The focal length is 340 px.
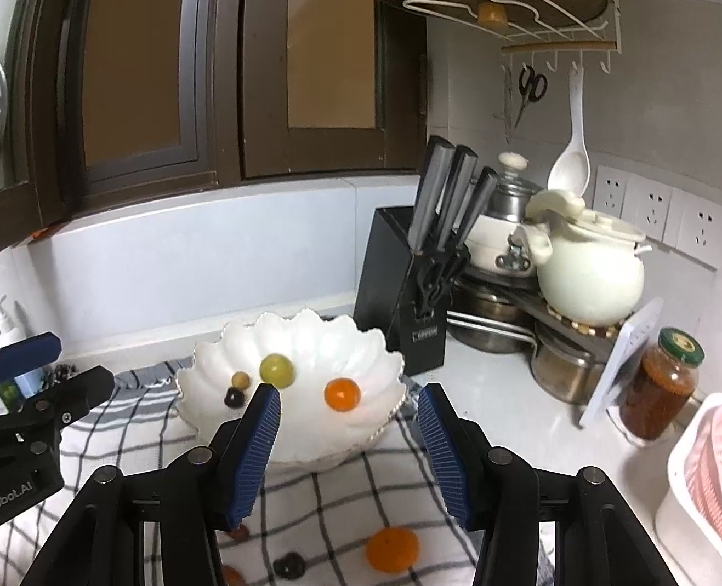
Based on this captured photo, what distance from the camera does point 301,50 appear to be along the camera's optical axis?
0.467m

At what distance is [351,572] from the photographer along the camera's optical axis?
22.5 cm

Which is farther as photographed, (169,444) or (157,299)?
(157,299)

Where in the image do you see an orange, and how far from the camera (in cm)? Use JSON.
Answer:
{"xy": [393, 549], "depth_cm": 22.2}

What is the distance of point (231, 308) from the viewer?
20.71 inches

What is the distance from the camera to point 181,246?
0.449 metres

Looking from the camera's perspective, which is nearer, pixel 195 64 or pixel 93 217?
pixel 93 217

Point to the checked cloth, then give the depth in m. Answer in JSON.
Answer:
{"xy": [344, 498], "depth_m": 0.302}

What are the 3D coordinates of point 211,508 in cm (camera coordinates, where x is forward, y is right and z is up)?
(5.8, -3.2, -4.7)

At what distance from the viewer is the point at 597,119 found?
410 millimetres

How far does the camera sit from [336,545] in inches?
9.87

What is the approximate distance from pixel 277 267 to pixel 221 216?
0.125 meters

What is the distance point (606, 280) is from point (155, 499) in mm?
431

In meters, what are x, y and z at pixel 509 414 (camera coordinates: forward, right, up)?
(0.411, 0.204, -0.165)

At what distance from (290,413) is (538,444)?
0.322 m

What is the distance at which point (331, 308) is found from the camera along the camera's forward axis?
1.931 ft

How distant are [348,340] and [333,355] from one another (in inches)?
1.24

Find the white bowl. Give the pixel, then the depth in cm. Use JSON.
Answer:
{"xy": [371, 361], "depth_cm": 45.6}

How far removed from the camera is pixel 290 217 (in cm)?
50.8

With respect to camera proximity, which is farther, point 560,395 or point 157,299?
point 157,299
